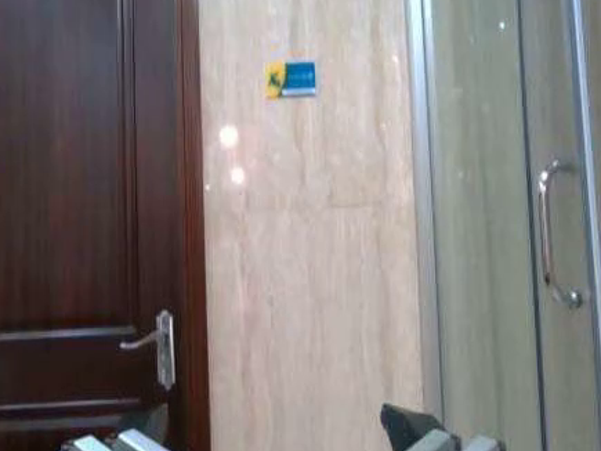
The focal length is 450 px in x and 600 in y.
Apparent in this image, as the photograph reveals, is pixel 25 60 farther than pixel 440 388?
Yes

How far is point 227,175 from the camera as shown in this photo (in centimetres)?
106.7

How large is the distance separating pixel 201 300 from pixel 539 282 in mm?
657

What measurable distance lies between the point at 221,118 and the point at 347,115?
303mm

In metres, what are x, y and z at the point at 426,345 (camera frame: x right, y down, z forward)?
(0.285, 0.205, 1.056)

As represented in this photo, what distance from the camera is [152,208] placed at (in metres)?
1.14

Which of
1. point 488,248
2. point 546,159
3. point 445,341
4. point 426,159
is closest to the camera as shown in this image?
point 546,159

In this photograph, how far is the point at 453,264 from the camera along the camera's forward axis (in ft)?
3.19

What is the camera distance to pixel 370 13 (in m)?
1.17

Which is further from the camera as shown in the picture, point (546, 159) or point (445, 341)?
point (445, 341)

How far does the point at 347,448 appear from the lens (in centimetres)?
104.6

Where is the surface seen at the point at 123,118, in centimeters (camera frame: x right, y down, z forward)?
(-45.9, -20.9, 115.3)

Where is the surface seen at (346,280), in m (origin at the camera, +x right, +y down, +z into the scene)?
(0.107, 0.097, 1.087)

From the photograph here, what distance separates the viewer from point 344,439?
3.436ft

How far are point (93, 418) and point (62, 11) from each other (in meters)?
0.80

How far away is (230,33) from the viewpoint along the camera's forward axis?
110.7 centimetres

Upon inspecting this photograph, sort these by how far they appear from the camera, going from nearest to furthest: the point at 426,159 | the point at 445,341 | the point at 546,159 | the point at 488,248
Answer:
1. the point at 546,159
2. the point at 488,248
3. the point at 445,341
4. the point at 426,159

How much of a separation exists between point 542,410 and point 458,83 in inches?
20.02

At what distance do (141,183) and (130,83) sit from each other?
0.20 m

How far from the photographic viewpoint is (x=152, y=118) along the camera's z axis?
1.16 meters

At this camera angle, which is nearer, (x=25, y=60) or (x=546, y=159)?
(x=546, y=159)

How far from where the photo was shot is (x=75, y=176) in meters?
1.12

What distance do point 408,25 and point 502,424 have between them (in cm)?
72.9
